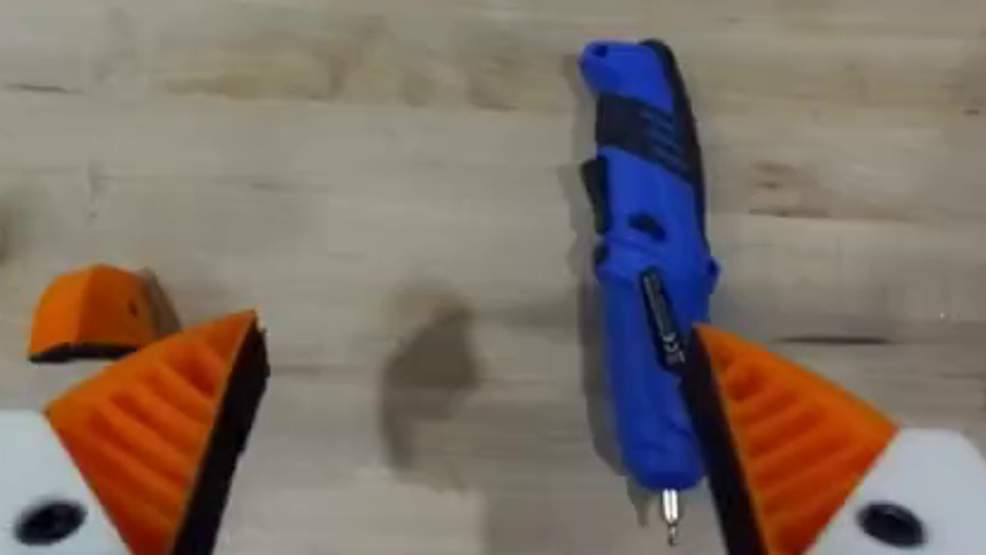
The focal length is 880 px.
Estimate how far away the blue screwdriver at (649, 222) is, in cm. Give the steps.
True size: about 20.1 cm
Opposite edges: (633, 43), (674, 493)
Size in pixels = sqrt((674 - 633)^2 + (493 - 43)^2) = 452 px
Depth = focal length * true size / size in pixels = 880 * 20.1 / 452 = 39.1 cm
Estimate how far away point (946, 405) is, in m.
0.411
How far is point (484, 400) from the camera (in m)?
0.418
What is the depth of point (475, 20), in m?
0.437
